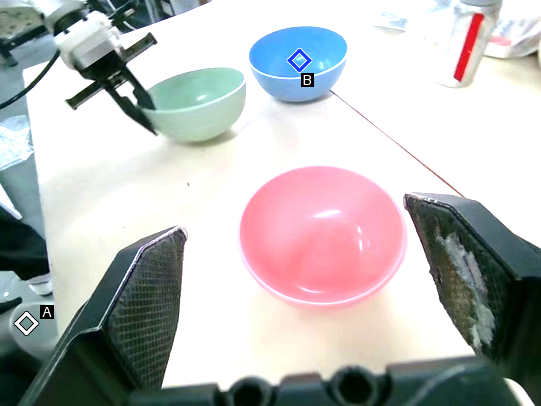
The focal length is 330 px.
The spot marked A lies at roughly 41.9 cm from the camera.
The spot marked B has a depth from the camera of 49.9 cm.
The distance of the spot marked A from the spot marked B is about 51.7 cm.
